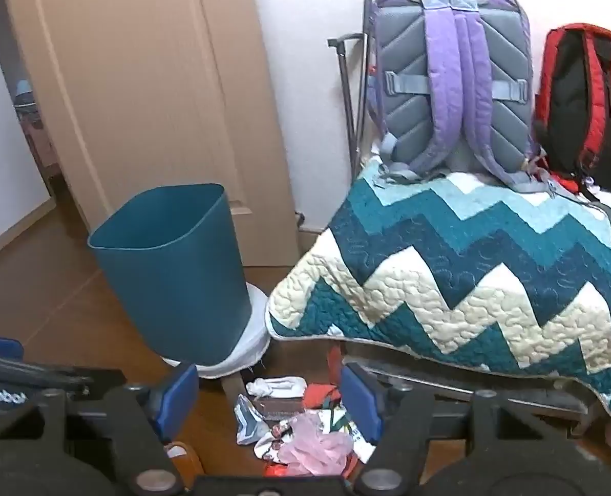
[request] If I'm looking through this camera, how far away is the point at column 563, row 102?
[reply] approx. 63.5 cm
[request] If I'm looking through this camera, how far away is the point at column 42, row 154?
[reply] approx. 203.0 cm
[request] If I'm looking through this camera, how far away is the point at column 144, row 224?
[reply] approx. 75.0 cm
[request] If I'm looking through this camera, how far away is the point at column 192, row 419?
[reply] approx. 78.9 cm
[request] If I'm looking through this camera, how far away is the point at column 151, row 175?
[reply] approx. 111.8 cm
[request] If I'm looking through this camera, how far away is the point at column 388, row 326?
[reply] approx. 61.4 cm
